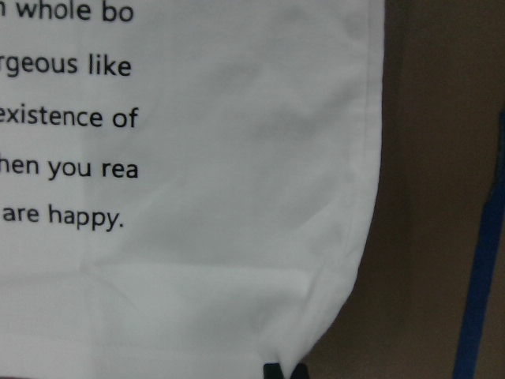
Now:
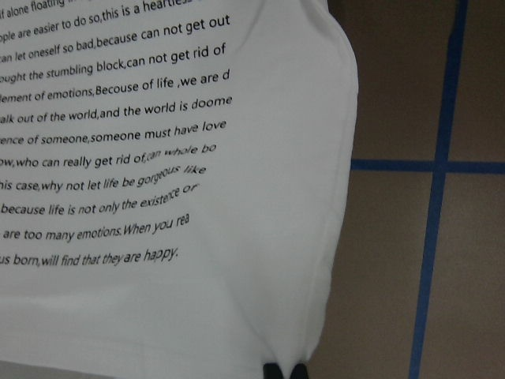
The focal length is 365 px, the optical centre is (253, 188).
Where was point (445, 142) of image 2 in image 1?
[463, 367]
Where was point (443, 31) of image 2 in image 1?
[472, 192]
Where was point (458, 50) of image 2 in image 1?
[492, 225]
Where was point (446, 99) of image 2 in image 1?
[469, 298]
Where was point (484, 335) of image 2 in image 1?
out of view
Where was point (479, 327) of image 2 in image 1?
out of view
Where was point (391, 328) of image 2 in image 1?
out of view
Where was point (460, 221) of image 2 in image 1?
out of view
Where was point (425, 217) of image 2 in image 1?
out of view
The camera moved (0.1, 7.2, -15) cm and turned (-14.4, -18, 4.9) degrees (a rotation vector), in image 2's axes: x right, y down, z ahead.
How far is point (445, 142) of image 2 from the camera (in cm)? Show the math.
In image 1: (463, 367)
Lens distortion: small
With the camera's turn undone = (463, 367) rotated by (14.4, 18, -4.9) degrees = (639, 270)
Disparity in x = 639 - 445 = 194 px
Pixels from centre = 639 - 253 = 386 px
Depth = (focal length × move right - pixels from centre × move ahead) / disparity = (365 × 0.1 - 386 × (-15)) / 194 = (36.5 - (-5790)) / 194 = 5826.5 / 194 = 30.0 cm
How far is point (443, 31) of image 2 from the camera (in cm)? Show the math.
In image 1: (472, 192)
Lens distortion: small
With the camera's turn undone = (472, 192) rotated by (14.4, 18, -4.9) degrees = (684, 52)
Disparity in x = 684 - 443 = 241 px
Pixels from centre = 684 - 253 = 431 px
Depth = (focal length × move right - pixels from centre × move ahead) / disparity = (365 × 0.1 - 431 × (-15)) / 241 = (36.5 - (-6465)) / 241 = 6501.5 / 241 = 27.0 cm
